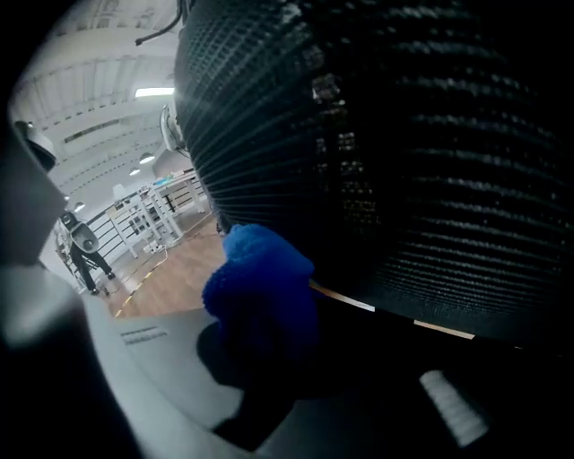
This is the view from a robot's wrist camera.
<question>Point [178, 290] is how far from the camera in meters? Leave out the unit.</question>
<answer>0.77</answer>
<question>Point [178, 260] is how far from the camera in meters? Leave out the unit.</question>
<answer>1.11</answer>
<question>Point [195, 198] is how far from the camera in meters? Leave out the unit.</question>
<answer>2.19</answer>
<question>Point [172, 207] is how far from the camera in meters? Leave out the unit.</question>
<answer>2.69</answer>
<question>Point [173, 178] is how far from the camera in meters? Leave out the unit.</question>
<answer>1.47</answer>
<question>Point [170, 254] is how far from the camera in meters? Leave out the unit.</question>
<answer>1.23</answer>
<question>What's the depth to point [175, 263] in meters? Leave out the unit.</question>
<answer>1.07</answer>
